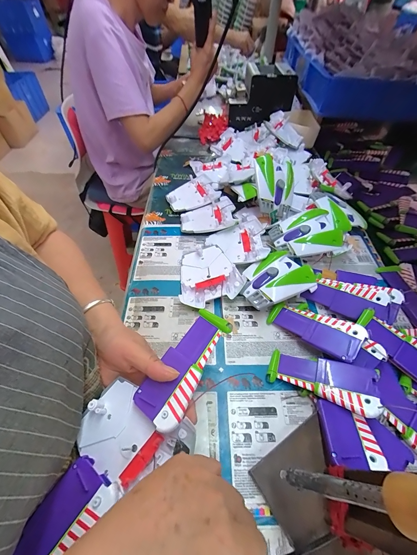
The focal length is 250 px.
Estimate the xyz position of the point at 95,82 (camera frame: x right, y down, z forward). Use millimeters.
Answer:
(-271, -467, 589)

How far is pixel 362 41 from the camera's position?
597 mm

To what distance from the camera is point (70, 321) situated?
221 millimetres

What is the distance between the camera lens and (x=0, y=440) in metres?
0.161

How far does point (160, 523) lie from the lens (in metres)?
0.128

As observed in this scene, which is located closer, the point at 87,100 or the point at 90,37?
the point at 90,37

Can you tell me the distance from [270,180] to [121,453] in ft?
1.508

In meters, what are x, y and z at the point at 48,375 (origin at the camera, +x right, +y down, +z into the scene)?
(-0.126, 0.077, 0.193)

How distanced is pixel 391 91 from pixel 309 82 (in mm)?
200

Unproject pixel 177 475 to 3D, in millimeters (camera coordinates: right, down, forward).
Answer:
(-20, 127, 157)

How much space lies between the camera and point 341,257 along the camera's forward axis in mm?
443

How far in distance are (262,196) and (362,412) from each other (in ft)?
1.165

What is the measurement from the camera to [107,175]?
0.807m

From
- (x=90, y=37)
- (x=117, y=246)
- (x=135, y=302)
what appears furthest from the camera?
(x=117, y=246)

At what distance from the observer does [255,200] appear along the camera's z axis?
50.1 centimetres

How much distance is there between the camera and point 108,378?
27.5cm

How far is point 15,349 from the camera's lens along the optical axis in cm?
17.4

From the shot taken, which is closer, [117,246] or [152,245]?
[152,245]

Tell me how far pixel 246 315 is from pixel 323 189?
335mm

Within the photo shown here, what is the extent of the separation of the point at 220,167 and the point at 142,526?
61.1cm

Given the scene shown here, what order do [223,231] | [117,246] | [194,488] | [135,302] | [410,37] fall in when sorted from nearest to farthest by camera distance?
[194,488], [135,302], [223,231], [410,37], [117,246]

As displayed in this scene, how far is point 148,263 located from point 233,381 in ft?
0.793
